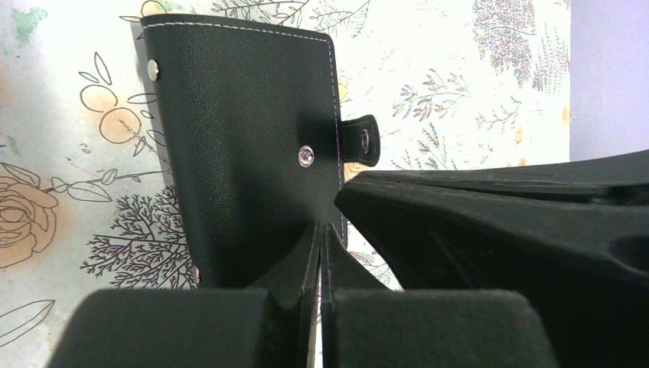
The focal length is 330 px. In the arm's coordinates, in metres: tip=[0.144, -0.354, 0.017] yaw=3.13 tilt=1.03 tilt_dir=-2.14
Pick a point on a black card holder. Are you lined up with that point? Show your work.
Black card holder: at (246, 86)
Spot straight below the gripper: (300, 224)
Error right in the image ≈ -0.038 m
Error up in the image ≈ 0.058 m
Image right, in the arm's axes = (cos(yaw), sin(yaw)) = (cos(3.13), sin(3.13)) = (-1.000, 0.012)
Image up, in the arm's axes = (-sin(yaw), cos(yaw)) = (-0.012, -1.000)
Move = error right × image right + error up × image up = -0.038 × (-1.000, 0.012) + 0.058 × (-0.012, -1.000) = (0.037, -0.058) m
Goal = tip + move = (0.144, -0.354) + (0.037, -0.058) = (0.181, -0.412) m
Length of the move = √(0.037² + (-0.058)²) = 0.069 m
Lined up (within 0.02 m)? 0.069 ≥ 0.02, so no
